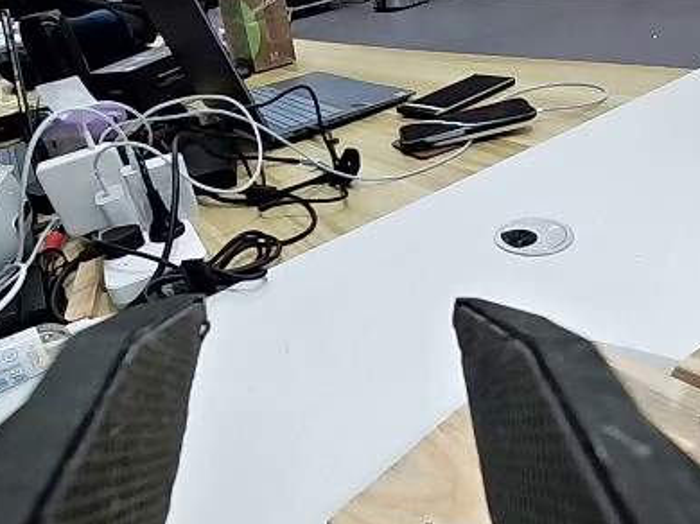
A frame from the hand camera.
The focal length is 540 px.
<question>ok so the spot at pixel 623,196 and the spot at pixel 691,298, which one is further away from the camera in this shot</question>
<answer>the spot at pixel 623,196</answer>
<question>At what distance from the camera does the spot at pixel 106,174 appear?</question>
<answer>about 51.3 cm</answer>
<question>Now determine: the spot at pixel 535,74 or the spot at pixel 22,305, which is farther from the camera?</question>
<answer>the spot at pixel 535,74</answer>
